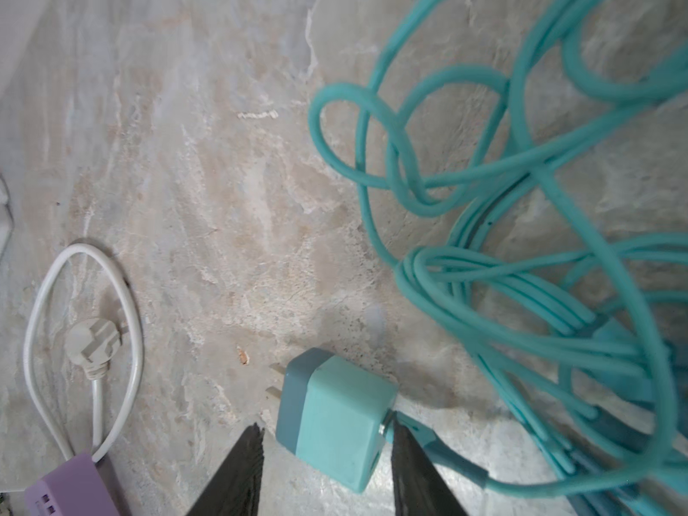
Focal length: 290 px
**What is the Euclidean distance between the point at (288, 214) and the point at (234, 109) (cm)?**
6.5 centimeters

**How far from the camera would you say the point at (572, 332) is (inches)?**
3.8 inches

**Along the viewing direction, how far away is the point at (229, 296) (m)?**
0.171 meters

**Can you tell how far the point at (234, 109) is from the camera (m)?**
0.162 meters

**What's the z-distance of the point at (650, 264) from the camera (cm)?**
9.8 centimeters

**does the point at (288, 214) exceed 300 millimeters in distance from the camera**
No

